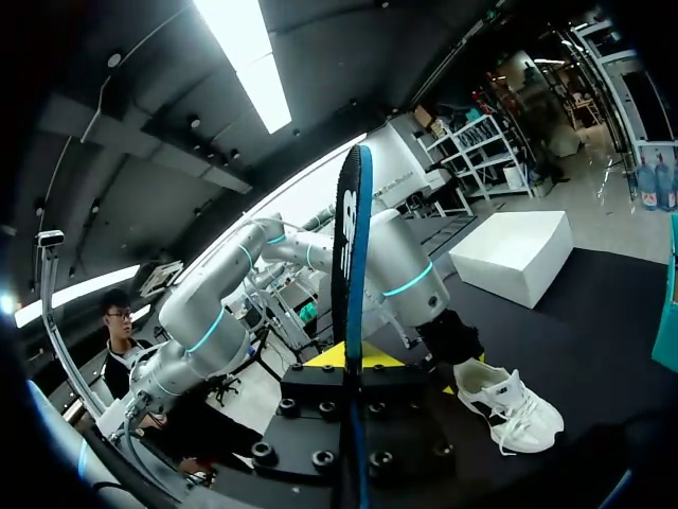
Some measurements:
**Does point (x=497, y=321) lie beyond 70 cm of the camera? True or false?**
false

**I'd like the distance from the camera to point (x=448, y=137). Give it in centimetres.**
approx. 344.8 cm

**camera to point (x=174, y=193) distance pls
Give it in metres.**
approx. 2.914 m

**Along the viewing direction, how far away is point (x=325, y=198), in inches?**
approx. 184.2 in

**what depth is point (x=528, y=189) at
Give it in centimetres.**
approx. 246.2 cm

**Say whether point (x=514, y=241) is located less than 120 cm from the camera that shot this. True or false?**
true

